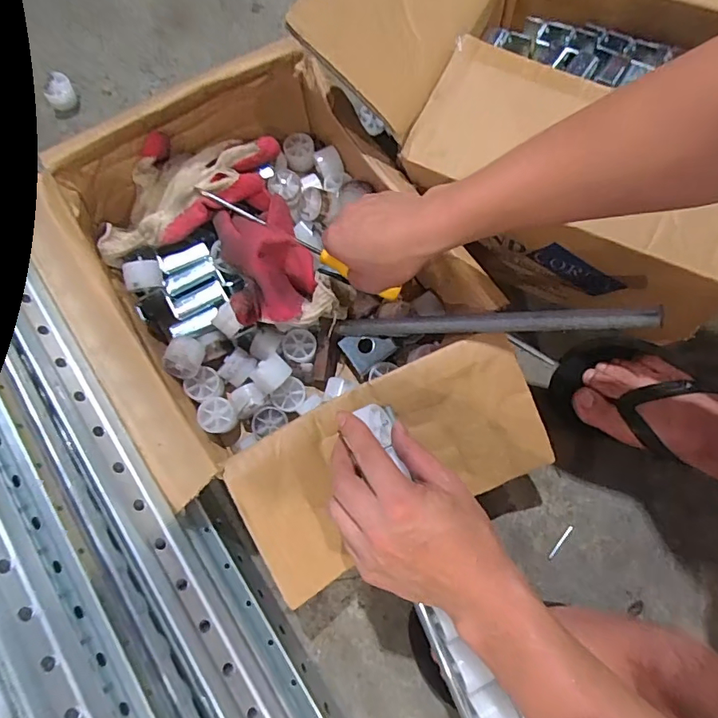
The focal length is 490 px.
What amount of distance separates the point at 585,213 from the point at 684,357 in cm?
32.8

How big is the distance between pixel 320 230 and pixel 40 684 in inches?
17.09

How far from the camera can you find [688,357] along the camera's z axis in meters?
0.536

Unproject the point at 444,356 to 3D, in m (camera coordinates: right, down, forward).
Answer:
(0.073, -0.002, 0.413)

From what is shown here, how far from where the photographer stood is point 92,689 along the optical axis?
0.332m

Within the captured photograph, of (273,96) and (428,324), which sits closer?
(428,324)

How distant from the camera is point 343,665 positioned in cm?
44.2

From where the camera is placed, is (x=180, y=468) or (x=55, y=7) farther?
(x=55, y=7)

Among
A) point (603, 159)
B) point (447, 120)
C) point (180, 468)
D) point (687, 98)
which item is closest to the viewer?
point (687, 98)

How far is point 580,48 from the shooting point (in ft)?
1.643

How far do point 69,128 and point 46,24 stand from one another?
0.201 metres

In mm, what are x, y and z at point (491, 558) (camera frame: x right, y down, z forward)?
(82, 124, 303)

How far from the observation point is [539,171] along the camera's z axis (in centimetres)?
29.6

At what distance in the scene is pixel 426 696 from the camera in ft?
1.442

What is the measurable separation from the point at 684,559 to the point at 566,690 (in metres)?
0.296

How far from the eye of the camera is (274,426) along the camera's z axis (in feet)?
1.559

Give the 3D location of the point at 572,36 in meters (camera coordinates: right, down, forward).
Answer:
(0.220, -0.333, 0.504)

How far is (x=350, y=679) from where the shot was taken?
44.1 cm

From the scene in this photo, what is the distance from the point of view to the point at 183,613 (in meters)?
0.374

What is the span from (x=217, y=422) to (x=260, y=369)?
0.224 ft

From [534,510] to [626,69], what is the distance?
1.461 feet

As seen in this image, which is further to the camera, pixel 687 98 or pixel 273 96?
pixel 273 96

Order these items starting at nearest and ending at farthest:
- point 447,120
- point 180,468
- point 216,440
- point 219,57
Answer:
point 180,468, point 447,120, point 216,440, point 219,57
